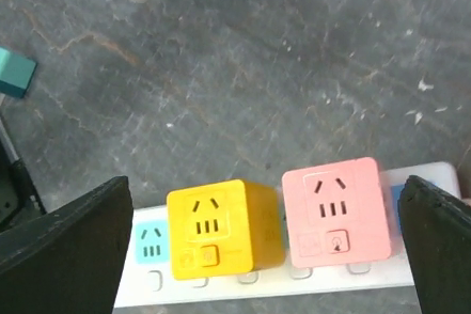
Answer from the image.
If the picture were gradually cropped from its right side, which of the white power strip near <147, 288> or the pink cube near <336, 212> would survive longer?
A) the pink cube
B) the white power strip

B

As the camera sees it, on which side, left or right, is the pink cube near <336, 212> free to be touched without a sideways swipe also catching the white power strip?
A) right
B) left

A

